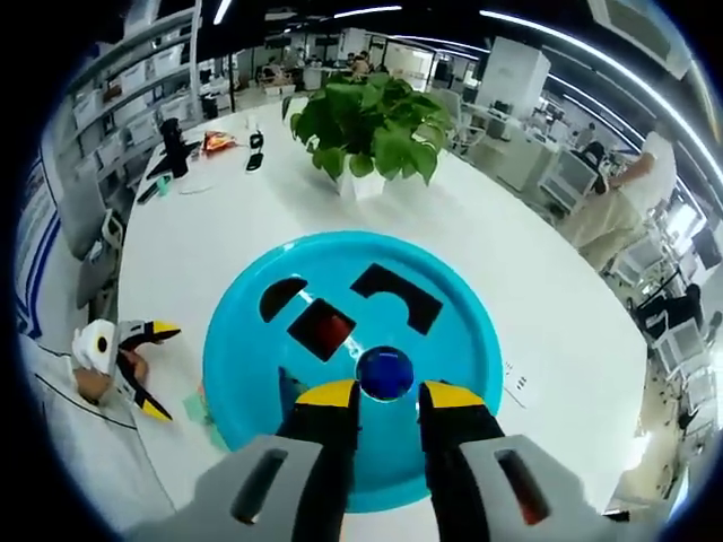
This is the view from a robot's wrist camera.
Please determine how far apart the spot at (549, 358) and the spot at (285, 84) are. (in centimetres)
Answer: 637.0
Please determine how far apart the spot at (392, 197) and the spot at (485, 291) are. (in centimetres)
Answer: 32.5
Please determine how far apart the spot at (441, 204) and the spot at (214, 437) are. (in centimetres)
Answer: 68.7
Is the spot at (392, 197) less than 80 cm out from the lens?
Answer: Yep.
